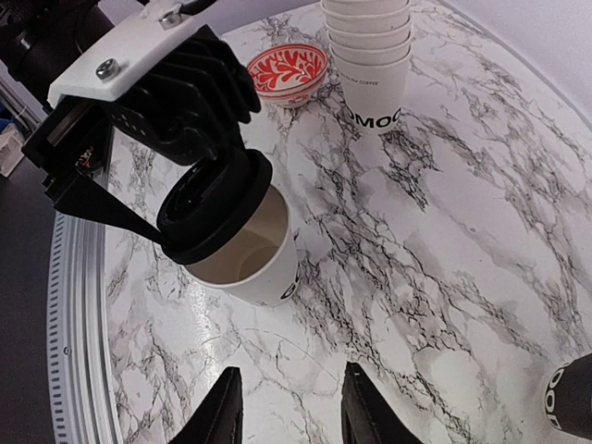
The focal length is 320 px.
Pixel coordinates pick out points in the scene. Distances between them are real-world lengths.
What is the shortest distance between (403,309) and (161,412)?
0.845ft

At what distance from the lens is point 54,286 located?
375 millimetres

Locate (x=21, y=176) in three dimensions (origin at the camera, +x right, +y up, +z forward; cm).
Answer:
(-61.7, 10.0, 55.5)

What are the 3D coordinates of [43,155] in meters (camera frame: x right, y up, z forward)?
(-0.107, 0.028, 0.108)

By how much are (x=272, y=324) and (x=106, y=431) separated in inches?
9.24

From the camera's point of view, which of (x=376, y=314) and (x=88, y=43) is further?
(x=376, y=314)

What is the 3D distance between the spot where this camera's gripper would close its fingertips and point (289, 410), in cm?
19.1

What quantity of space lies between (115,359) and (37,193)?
417 mm

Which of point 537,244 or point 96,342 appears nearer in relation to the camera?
point 537,244

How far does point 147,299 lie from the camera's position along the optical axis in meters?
0.33

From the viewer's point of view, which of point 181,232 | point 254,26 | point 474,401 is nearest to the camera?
point 181,232

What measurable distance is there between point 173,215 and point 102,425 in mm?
288

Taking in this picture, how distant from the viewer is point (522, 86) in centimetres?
36.3

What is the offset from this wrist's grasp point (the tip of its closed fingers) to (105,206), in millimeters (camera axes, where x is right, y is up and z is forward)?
(-89, 58, 43)

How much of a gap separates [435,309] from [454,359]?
5.0cm

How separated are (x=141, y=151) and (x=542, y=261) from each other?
554 millimetres

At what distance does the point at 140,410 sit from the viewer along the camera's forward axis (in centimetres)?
26.7

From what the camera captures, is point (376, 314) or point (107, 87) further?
point (376, 314)

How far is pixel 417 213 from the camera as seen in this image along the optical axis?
31.0 centimetres

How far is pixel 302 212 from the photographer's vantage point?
1.119 ft

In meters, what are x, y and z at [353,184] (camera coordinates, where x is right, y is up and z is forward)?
(0.072, 0.038, 0.344)

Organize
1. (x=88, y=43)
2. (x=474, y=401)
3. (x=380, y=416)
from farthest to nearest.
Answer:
(x=474, y=401) > (x=88, y=43) > (x=380, y=416)

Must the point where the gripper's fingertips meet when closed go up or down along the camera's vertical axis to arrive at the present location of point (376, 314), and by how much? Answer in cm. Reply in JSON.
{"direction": "down", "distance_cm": 3.4}

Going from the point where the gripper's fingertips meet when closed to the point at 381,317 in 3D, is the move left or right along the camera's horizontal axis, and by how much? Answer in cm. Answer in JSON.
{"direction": "right", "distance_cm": 8.3}

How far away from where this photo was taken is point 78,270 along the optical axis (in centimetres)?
37.6

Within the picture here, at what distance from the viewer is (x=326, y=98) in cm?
42.1

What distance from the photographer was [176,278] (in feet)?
1.10
